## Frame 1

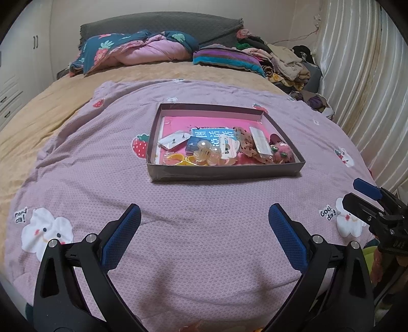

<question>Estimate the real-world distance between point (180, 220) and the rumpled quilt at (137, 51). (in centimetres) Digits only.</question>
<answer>125.3</answer>
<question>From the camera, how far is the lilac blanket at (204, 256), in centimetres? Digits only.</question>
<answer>17.1</answer>
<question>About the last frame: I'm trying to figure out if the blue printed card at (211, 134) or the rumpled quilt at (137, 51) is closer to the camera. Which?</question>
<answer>blue printed card</answer>
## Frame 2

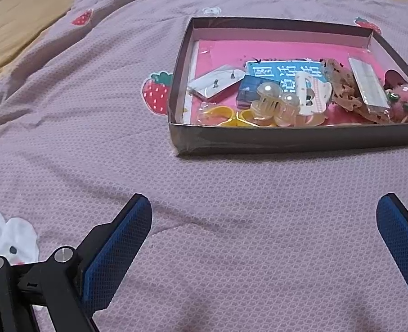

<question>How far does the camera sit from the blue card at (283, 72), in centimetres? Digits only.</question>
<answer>32.8</answer>
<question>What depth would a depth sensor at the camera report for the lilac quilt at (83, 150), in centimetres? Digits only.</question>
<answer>26.7</answer>
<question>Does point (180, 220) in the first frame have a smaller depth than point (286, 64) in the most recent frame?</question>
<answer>yes</answer>
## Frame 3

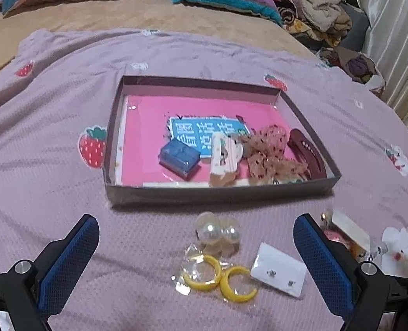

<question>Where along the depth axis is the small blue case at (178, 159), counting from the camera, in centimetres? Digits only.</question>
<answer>27.8</answer>
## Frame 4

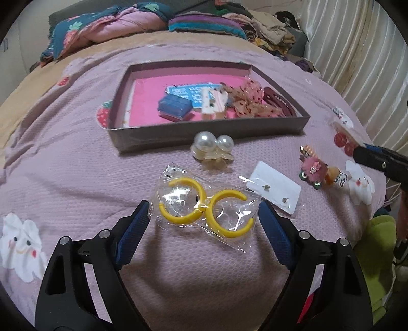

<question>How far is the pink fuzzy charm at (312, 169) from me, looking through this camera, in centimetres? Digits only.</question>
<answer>17.3</answer>
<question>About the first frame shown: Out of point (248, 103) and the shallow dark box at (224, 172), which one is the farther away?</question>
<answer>point (248, 103)</answer>
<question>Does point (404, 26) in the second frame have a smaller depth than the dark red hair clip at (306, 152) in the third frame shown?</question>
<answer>no</answer>
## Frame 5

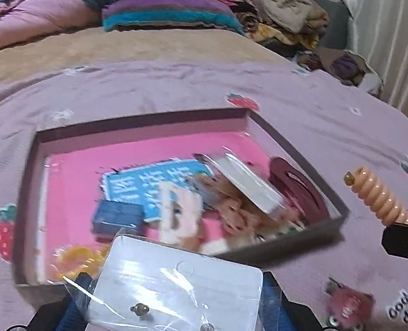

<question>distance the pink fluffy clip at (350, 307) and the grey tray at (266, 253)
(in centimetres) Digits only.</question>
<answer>8.7</answer>
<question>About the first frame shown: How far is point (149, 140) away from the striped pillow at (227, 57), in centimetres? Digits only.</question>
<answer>112.2</answer>
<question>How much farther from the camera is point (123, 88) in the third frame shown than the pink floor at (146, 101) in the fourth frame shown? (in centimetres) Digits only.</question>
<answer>12.9</answer>
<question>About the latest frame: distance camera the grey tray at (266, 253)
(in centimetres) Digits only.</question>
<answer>23.0</answer>
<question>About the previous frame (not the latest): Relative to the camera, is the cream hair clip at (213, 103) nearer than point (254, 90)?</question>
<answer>yes</answer>
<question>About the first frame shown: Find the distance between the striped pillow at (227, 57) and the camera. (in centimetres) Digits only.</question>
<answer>102.2</answer>
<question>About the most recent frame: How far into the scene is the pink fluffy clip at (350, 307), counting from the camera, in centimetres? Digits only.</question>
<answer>18.8</answer>
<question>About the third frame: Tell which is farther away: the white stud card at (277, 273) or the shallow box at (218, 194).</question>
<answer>shallow box</answer>
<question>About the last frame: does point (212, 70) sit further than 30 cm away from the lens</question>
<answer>yes</answer>
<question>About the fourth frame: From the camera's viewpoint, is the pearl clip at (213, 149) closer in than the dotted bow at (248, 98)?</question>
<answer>yes</answer>
